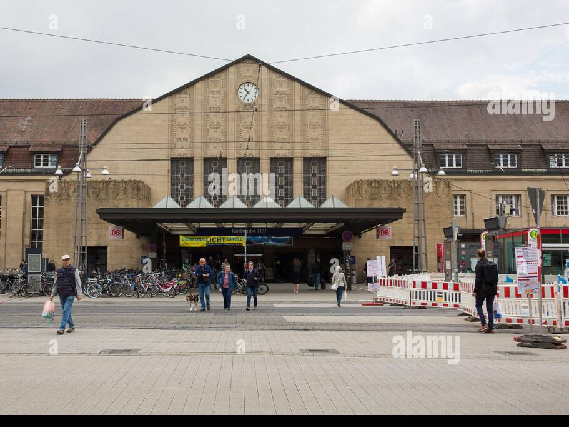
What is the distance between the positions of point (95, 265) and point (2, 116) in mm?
17163

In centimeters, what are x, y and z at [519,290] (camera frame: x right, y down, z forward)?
(547, 179, 1514)

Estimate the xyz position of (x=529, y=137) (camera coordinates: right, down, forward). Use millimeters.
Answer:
(18844, -5819, 50124)

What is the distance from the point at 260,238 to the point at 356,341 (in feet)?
84.5

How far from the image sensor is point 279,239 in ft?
125

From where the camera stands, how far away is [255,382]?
7755mm

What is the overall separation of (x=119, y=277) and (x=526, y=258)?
2132 cm

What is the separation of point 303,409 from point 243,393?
991 millimetres

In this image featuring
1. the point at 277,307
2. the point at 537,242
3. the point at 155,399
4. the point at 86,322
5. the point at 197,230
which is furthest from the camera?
the point at 197,230

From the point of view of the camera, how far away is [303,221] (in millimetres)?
33612

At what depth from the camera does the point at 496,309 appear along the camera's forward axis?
15.8 m

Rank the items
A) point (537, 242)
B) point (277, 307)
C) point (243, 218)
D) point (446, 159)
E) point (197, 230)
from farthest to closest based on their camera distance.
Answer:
point (446, 159), point (197, 230), point (243, 218), point (277, 307), point (537, 242)

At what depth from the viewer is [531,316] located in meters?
14.0

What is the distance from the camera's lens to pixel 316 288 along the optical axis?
35.6 meters

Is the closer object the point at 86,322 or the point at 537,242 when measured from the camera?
the point at 537,242

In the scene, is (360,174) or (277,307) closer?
(277,307)

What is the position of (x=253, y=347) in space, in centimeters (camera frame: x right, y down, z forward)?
(-55, 239, 1128)

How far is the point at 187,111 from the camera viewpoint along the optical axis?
42.6m

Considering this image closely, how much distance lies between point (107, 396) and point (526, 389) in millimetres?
4878

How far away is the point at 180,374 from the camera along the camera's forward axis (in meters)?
8.34

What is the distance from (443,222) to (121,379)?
36184 millimetres

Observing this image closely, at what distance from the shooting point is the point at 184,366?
899 cm
